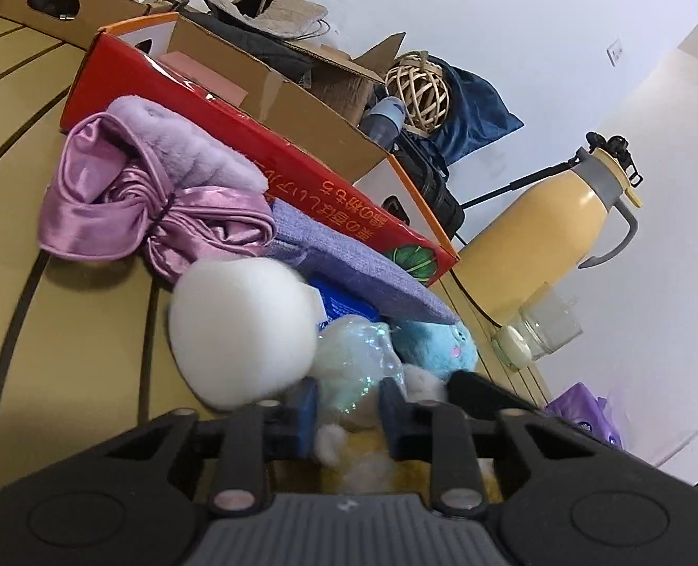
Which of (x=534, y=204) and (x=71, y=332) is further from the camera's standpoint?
(x=534, y=204)

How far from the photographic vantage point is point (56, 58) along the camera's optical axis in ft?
0.752

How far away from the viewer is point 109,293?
0.489ft

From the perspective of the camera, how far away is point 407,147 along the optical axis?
648 millimetres

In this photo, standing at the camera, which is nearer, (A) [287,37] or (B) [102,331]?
(B) [102,331]

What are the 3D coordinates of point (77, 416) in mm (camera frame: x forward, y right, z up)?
(105, -95, -46)

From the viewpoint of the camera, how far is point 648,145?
1411 millimetres

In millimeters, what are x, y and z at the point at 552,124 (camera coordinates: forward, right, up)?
(1163, 721, 568)

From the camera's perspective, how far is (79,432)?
0.333 feet

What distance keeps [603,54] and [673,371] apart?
5.044 ft

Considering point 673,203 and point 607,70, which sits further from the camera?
point 673,203

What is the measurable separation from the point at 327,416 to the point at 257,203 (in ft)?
0.369

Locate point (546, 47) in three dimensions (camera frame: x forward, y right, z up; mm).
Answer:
(947, 623, 751)

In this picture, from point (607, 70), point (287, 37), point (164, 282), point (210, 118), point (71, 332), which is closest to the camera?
point (71, 332)

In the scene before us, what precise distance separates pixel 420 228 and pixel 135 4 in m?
0.371

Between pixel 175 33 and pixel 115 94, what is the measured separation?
22.1cm

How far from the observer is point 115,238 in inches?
5.08

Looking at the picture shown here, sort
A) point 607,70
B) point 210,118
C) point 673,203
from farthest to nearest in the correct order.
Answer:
point 673,203 → point 607,70 → point 210,118

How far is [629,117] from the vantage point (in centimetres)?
119.3

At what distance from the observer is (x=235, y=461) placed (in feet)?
0.233

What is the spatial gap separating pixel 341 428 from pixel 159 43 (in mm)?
382

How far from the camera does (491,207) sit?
136.2 cm

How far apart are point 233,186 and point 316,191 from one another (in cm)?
6.9
